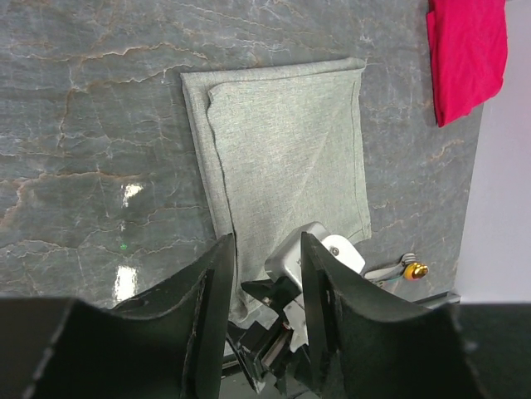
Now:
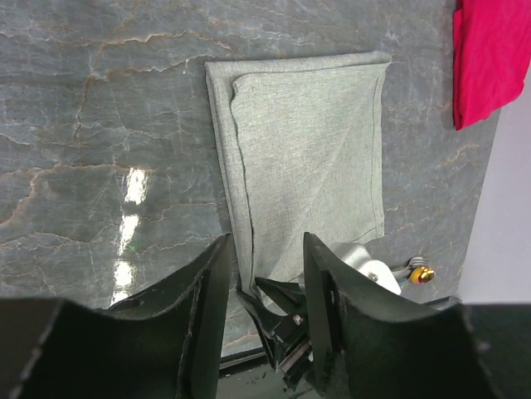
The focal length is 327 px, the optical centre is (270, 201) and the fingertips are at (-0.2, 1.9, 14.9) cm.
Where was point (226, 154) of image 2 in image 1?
[205, 160]
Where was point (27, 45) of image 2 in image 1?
[9, 62]
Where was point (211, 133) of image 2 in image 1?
[192, 139]
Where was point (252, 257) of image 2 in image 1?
[237, 261]
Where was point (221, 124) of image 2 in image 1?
[199, 131]
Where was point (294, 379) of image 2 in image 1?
[279, 373]
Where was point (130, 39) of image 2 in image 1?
[108, 53]
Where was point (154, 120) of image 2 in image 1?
[136, 129]
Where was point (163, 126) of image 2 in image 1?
[144, 134]
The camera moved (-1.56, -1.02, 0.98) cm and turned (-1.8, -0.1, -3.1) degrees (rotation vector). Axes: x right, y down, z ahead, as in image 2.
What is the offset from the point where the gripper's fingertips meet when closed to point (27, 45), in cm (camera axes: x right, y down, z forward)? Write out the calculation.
In image 1: (9, 62)
Lens distortion: small
Corrected for the turn = (9, 62) rotated by (1.8, 0.1, 3.1) degrees = (14, 36)
Disparity in x = 14 - 27 = -13 px
Pixels from centre = 14 - 270 = -256 px
Depth = (focal length × move right - pixels from centre × move ahead) / disparity = (327 × (-1.56) - (-256) × 0.98) / (-13) = (-510.12 - (-250.88)) / (-13) = -259.24 / (-13) = 19.9 cm
Right of the camera ≈ -15.0 cm
Down from the camera ≈ -9.6 cm
Offset = (right, down, depth) - fingertips = (-15.0, -9.6, 19.9) - (-0.2, 1.9, 14.9) = (-14.8, -11.5, 5.0) cm
Between the fingers? no
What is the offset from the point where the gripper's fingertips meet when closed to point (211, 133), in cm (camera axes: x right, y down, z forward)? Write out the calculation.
In image 1: (192, 139)
Lens distortion: small, but the point shifts too little to triangulate reliably
Depth by eye ≈ 28.3 cm
Right of the camera = (x - centre x) × depth / focal length = (211 - 270) × 28.3 / 327 = -5.1 cm
Down from the camera = (y - centre y) × depth / focal length = (133 - 201) × 28.3 / 327 = -5.9 cm
Offset = (right, down, depth) - fingertips = (-5.1, -5.9, 28.3) - (-0.2, 1.9, 14.9) = (-4.9, -7.8, 13.4) cm
Between the fingers? no
